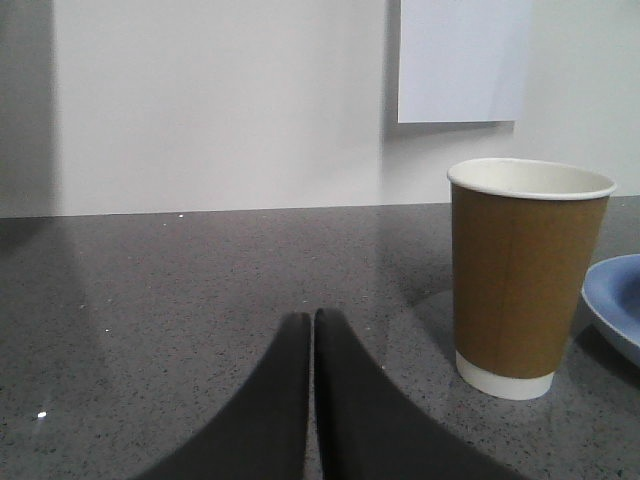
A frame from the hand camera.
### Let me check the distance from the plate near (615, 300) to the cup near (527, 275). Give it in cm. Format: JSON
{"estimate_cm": 18.4}

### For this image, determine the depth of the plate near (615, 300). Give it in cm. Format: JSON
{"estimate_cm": 39.1}

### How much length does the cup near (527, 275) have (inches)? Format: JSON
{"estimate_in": 5.9}

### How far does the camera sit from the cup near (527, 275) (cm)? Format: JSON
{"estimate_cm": 26.2}

